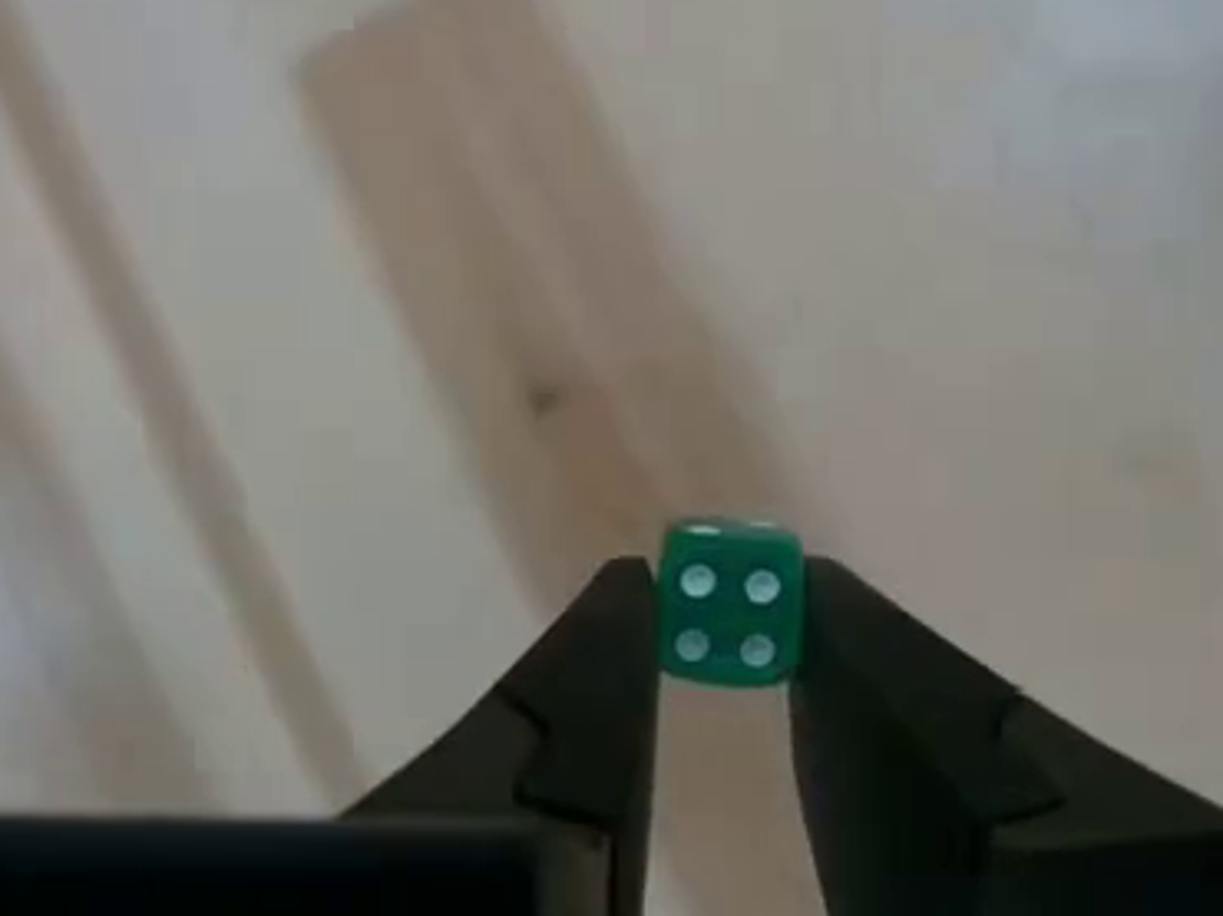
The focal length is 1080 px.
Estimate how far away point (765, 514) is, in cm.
14.7
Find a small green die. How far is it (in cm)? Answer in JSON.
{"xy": [725, 606], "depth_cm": 9.4}
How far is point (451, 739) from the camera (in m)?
0.068
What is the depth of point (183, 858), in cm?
3.5
